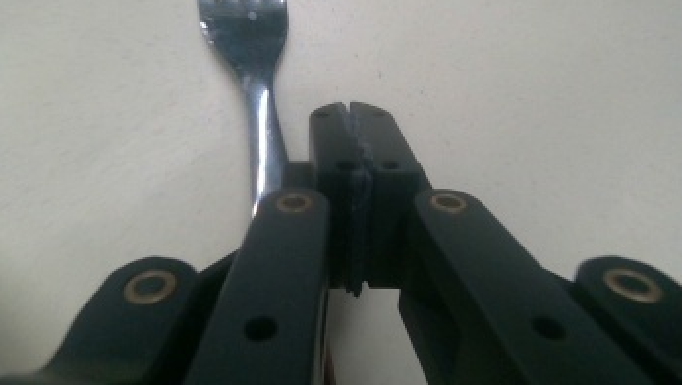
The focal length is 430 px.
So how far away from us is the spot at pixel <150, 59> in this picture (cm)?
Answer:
From where the picture was taken, the spot at pixel <150, 59> is about 11.0 centimetres away.
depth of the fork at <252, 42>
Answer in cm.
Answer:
The fork at <252, 42> lies at roughly 11.6 centimetres from the camera.
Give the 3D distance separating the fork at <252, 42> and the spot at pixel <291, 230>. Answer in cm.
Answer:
The fork at <252, 42> and the spot at pixel <291, 230> are 6.7 centimetres apart.
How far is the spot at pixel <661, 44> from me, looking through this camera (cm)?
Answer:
Along the camera's viewing axis, the spot at pixel <661, 44> is 15.2 centimetres out.
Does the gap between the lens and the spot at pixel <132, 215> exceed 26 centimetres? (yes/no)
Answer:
No.
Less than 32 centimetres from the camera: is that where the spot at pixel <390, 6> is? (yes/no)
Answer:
Yes.
